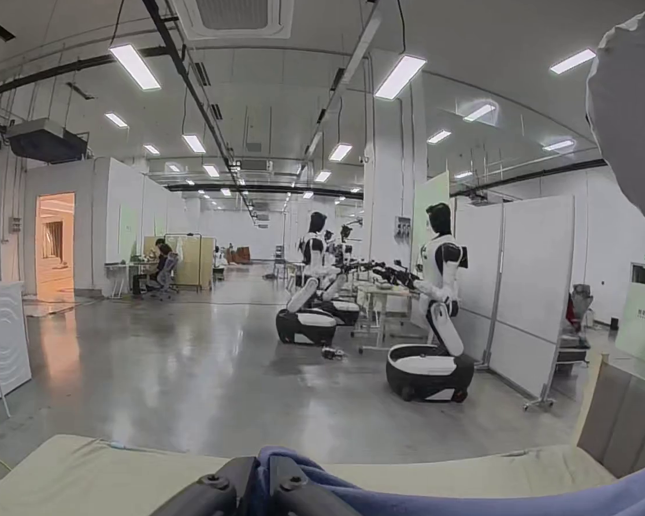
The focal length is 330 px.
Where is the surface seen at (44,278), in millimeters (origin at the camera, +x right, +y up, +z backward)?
(-6295, -177, -5671)

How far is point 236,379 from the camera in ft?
8.60

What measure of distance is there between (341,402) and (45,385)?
241.4 cm

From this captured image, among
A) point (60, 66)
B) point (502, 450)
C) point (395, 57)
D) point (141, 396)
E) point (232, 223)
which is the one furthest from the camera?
point (232, 223)

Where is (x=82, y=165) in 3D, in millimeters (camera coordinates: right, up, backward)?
(-5039, 2293, -5736)

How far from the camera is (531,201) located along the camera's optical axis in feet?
9.25

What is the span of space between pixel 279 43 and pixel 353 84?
177.7 centimetres

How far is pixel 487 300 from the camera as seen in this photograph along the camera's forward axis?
11.286 ft

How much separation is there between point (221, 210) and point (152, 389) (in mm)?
6185

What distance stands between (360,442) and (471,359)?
1.32m

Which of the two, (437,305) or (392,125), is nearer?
(437,305)

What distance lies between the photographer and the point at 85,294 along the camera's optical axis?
19.100 ft

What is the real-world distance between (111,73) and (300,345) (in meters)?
7.17

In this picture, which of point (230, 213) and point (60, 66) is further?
point (230, 213)

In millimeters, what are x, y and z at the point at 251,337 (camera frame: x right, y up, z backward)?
(-895, -1004, -4025)

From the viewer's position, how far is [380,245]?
20.120ft

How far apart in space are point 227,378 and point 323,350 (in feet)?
3.94

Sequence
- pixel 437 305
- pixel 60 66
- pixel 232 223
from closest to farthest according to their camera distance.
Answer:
pixel 437 305
pixel 60 66
pixel 232 223

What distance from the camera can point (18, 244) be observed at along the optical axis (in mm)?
5184

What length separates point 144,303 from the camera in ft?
18.44

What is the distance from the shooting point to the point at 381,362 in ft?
11.21

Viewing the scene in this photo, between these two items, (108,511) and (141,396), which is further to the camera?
(141,396)

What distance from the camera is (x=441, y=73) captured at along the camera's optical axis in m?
6.39
